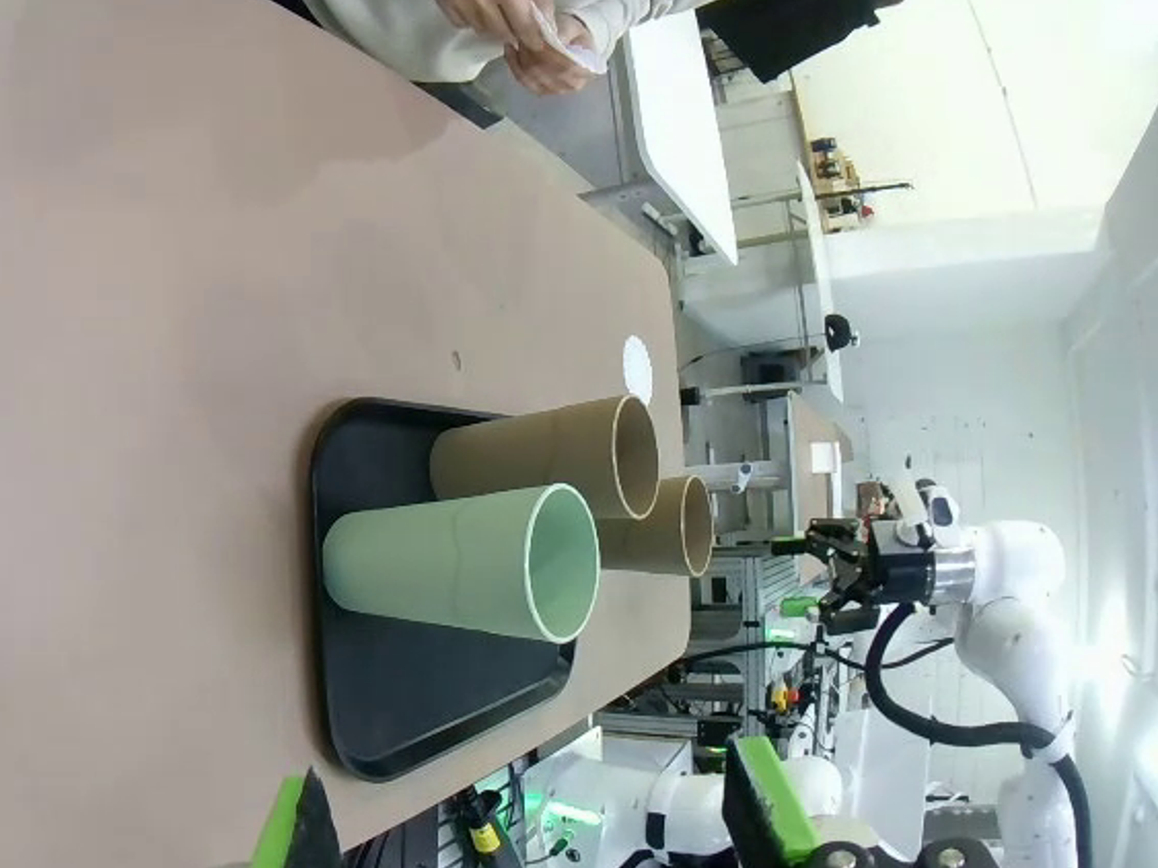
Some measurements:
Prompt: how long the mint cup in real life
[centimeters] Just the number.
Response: 17.0

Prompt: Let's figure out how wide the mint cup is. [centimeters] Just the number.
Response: 7.2

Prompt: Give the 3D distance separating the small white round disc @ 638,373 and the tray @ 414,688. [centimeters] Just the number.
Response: 56.7

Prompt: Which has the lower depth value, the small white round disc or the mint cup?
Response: mint cup

